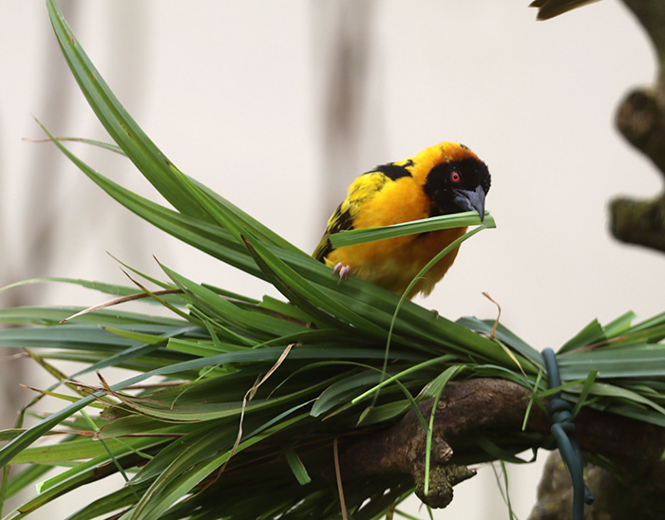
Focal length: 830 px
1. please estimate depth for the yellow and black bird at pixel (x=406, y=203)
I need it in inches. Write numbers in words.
twenty-one inches
